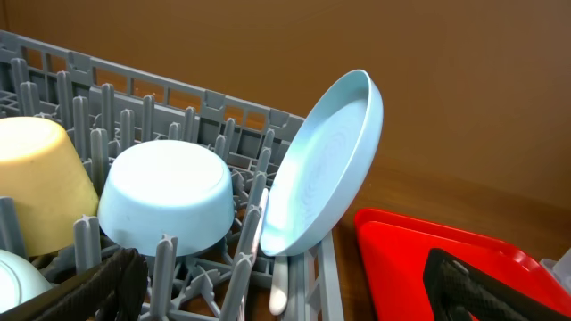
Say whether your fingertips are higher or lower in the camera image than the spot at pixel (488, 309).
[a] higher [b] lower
[a] higher
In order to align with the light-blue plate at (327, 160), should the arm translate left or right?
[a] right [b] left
[a] right
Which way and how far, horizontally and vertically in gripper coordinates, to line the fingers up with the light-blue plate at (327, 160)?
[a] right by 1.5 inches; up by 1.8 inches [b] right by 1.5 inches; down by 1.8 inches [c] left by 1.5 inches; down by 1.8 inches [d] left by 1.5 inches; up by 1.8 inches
[b] right by 1.5 inches; down by 1.8 inches
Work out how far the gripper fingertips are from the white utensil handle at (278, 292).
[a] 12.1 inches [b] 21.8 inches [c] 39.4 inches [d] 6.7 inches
[d] 6.7 inches
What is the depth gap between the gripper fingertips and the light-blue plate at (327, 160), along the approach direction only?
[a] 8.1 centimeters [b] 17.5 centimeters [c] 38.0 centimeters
[b] 17.5 centimeters
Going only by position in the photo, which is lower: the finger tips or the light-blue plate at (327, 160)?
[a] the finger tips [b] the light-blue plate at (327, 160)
[a] the finger tips
